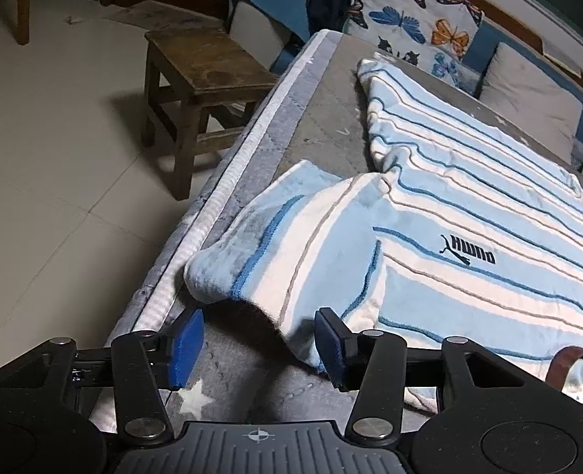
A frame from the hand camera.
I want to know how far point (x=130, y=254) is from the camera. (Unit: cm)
About 95.5 cm
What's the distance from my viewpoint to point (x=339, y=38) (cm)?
About 52.1 cm
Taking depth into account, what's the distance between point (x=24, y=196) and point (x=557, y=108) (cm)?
About 225.7 cm
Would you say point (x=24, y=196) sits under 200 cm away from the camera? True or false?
True
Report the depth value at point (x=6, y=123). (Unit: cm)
About 107.2 cm
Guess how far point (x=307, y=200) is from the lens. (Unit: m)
About 0.219 m
